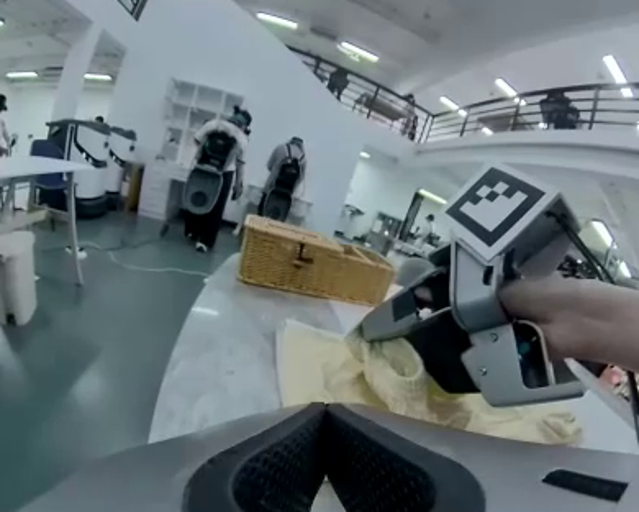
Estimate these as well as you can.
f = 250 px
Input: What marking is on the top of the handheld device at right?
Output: It has a black and white square marker pattern, like a fiducial tag.
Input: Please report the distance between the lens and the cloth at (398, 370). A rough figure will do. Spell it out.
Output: twenty centimetres
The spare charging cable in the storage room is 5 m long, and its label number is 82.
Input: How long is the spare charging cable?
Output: 5 m
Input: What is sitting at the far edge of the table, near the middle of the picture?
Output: A wicker basket
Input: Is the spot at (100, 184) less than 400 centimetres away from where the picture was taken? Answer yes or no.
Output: yes
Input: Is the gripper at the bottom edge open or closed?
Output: The gripper at the bottom looks closed, with its dark fingertips together.
